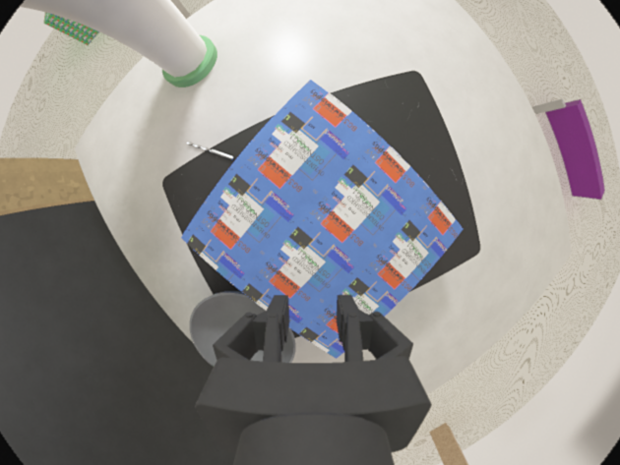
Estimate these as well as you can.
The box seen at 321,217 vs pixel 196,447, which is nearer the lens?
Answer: It looks like the box seen at 321,217 is nearer.
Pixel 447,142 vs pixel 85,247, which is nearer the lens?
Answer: It looks like pixel 447,142 is nearer.
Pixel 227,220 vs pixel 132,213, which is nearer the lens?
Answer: It looks like pixel 227,220 is nearer.
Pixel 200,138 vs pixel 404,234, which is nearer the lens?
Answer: It looks like pixel 404,234 is nearer.
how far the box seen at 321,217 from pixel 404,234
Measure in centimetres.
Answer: 8 centimeters or so.
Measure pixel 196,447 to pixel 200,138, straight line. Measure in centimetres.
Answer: They're about 62 centimeters apart.
